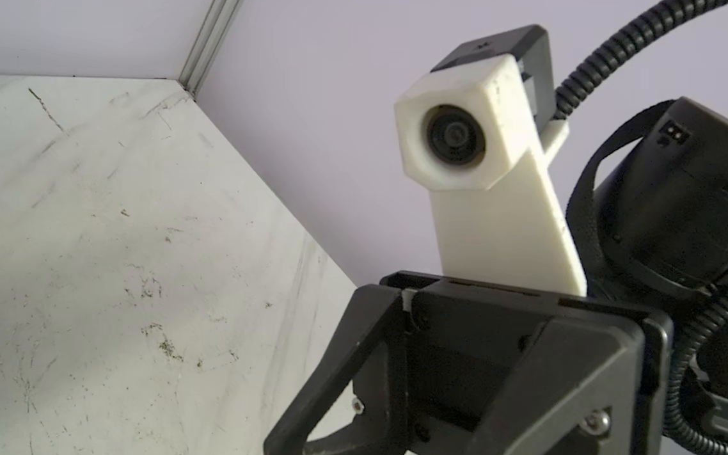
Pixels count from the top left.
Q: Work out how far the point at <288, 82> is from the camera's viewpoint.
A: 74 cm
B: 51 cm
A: A
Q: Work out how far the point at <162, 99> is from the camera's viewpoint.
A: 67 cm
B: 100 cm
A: A
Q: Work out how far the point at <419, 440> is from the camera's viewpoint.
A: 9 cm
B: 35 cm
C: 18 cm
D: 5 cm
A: C
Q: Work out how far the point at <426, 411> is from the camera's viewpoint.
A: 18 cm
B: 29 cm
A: A
